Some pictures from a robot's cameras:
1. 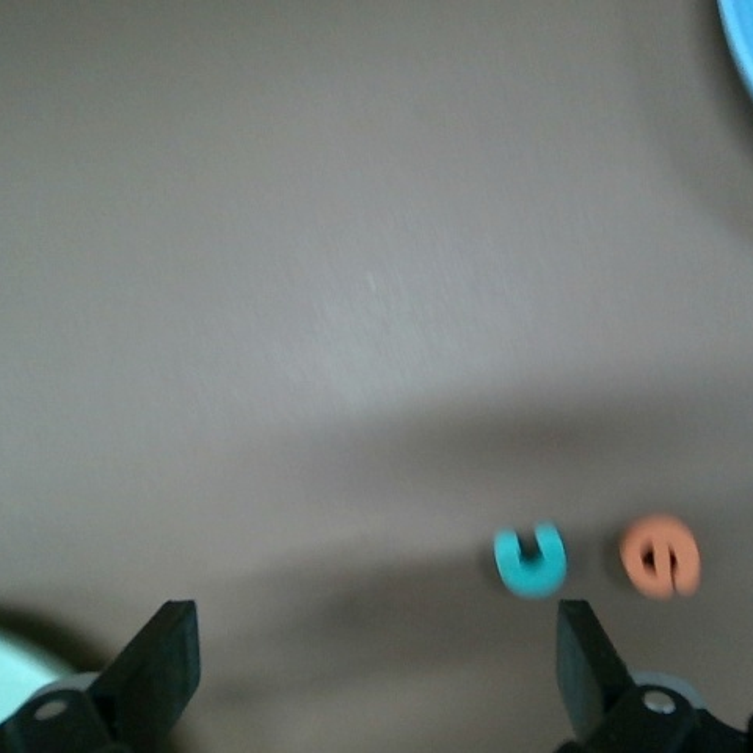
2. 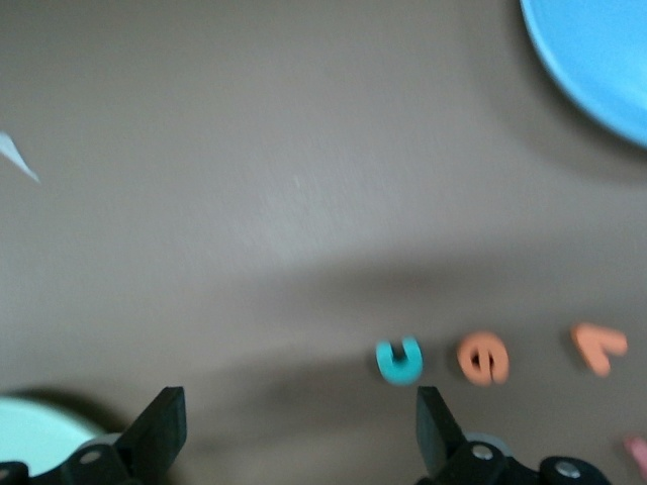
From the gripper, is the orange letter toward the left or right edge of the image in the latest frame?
right
